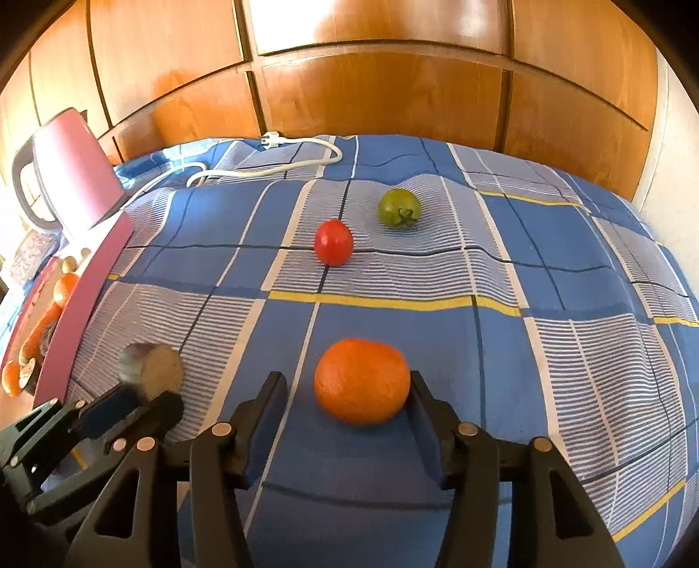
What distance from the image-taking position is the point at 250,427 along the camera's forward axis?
0.073 meters

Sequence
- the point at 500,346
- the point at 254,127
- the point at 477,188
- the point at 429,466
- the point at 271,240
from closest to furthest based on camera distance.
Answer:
the point at 429,466 < the point at 500,346 < the point at 271,240 < the point at 477,188 < the point at 254,127

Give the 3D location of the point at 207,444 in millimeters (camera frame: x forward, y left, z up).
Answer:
(62, 39, -40)

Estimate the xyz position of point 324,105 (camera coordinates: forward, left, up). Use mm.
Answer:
(322, 28, 298)

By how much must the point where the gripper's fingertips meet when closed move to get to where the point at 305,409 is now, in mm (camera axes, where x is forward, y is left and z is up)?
(-14, 19, -11)

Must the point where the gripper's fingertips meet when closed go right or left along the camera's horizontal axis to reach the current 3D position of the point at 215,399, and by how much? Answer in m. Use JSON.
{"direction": "left", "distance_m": 0.066}

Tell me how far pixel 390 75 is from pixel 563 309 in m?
0.363

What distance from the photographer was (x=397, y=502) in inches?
3.29

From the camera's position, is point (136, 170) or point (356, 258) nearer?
point (356, 258)

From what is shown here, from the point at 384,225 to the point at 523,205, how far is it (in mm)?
156

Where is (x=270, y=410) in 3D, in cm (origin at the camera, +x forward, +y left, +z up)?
(8.6, 2.5, -3.7)

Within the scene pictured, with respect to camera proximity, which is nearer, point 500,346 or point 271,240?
point 500,346

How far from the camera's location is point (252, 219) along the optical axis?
21.5 centimetres

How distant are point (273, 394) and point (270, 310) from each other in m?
0.072

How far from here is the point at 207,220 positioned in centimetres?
22.5

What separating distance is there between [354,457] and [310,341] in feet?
0.211

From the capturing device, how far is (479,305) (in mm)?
143

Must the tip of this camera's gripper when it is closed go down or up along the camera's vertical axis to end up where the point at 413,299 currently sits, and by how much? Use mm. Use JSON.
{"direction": "up", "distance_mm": 39}

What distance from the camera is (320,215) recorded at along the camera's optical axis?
21.0cm

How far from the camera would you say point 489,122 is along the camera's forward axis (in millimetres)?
295

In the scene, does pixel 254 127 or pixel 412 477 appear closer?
pixel 412 477

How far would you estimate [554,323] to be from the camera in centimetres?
13.0

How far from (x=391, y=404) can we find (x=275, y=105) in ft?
1.435

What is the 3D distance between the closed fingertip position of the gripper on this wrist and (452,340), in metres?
0.059

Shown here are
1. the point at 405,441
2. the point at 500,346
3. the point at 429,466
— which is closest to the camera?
the point at 429,466

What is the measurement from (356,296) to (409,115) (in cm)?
33.0

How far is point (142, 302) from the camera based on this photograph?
0.171m
